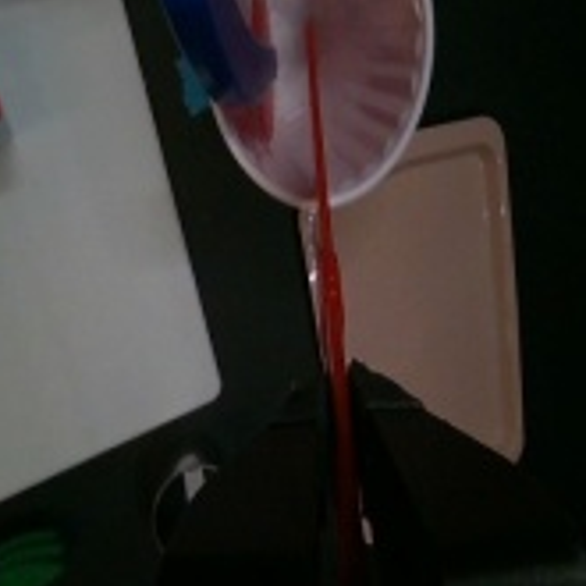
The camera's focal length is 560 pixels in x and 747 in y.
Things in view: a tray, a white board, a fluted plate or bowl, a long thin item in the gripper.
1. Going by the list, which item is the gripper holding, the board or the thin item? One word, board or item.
item
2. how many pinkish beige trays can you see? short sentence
There is one pinkish beige tray.
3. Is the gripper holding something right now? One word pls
Yes
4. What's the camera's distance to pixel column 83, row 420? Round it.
Approximately 14 inches.
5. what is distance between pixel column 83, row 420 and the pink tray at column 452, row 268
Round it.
Approximately 11 inches.
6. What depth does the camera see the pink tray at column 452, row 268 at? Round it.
Approximately 16 inches.
